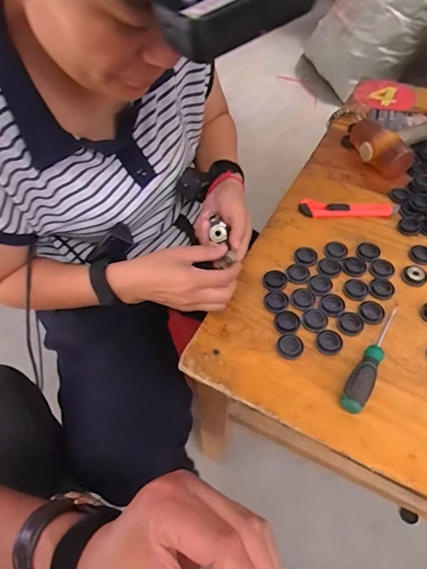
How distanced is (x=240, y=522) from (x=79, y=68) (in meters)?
0.379

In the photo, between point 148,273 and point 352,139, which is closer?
point 148,273

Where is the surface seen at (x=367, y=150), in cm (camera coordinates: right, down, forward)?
(25.4, -22.2, 66.5)

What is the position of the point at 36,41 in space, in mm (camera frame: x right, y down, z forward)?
(-165, -226, 375)

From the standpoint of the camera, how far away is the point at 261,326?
0.514 metres

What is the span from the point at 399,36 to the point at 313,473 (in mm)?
1534

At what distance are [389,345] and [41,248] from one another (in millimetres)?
496

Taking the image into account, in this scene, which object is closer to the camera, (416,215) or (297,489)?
(416,215)

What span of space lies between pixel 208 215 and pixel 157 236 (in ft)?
0.396

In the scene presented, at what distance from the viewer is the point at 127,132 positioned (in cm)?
52.8

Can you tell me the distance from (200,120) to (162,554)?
538mm

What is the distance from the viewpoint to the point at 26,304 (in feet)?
1.773

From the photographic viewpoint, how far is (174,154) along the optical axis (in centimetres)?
55.8

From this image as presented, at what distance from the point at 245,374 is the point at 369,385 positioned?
0.138m

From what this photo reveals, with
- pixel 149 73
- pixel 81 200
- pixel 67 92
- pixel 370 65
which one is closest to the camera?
pixel 149 73

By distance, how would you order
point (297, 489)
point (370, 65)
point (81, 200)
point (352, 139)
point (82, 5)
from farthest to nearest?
point (370, 65) → point (297, 489) → point (352, 139) → point (81, 200) → point (82, 5)

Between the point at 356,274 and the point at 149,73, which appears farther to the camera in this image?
the point at 356,274

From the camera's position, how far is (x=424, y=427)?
1.435 feet

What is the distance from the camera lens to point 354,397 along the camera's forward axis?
0.440 meters

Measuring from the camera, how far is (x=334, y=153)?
2.348 ft

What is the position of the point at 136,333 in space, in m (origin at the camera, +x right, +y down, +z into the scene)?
(-0.107, 0.068, 0.555)

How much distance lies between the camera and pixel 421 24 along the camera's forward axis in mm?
1438

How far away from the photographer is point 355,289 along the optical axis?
54.1cm
